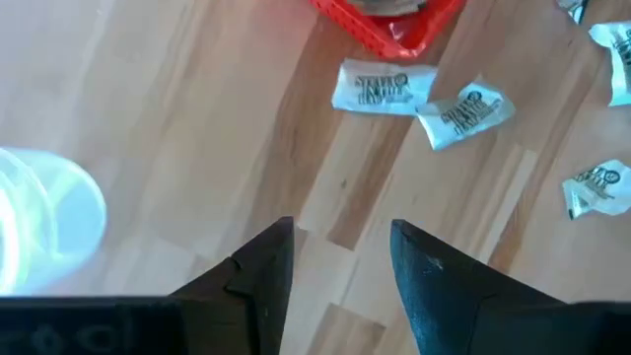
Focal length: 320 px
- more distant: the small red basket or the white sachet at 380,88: the white sachet
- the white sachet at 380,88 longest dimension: 0.06 m
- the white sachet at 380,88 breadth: 0.03 m
